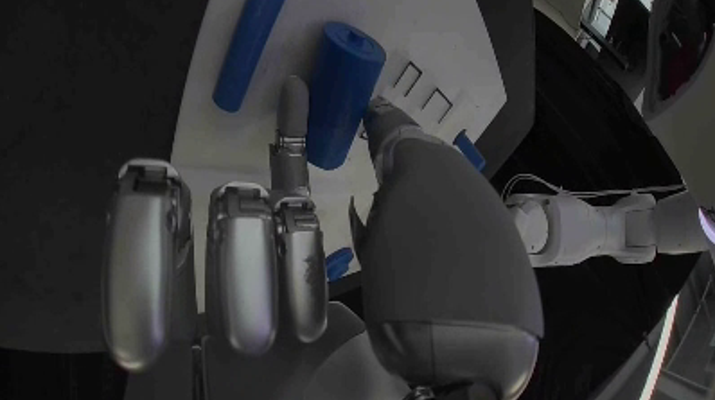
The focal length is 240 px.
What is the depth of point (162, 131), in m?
0.106
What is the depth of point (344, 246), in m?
0.329
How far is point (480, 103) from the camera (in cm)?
26.6
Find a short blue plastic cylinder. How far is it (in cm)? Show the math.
Position in the image: (342, 94)
Edge pixels: (310, 89), (367, 105)
Size in pixels = √((367 - 310)² + (105 - 89)²) = 59 px
True size ≈ 2.9 cm
Distance from the camera = focal length × true size / size in pixels = 240 × 2.9 / 59 = 11.8 cm
